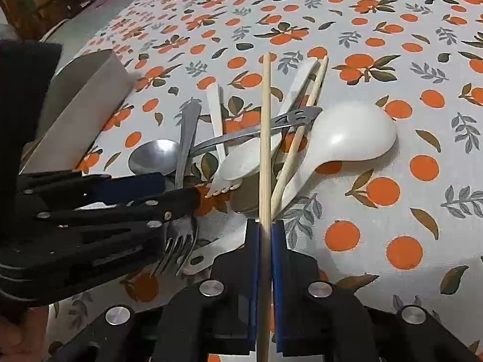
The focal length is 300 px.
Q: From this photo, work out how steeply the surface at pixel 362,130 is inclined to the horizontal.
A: 29°
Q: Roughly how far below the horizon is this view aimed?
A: 51°
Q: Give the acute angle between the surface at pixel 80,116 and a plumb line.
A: 0°
